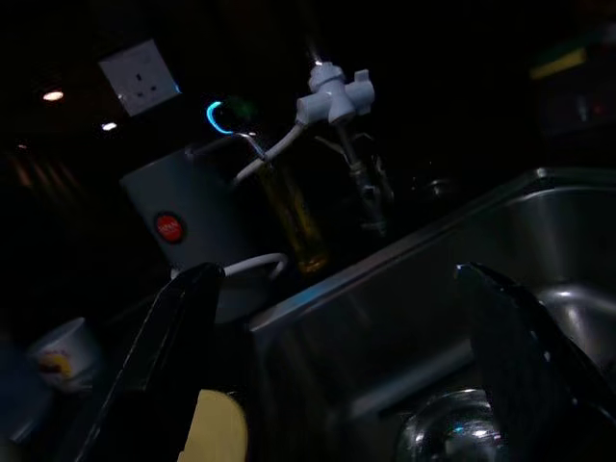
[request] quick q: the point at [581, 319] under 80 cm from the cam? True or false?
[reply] True
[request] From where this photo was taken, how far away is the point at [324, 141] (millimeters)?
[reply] 582 mm
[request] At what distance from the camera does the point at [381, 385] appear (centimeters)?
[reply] 56.7 cm
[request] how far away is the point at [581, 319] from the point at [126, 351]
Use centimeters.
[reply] 63.0 cm
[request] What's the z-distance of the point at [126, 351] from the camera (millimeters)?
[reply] 70 mm
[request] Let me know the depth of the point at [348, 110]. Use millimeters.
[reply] 406 mm
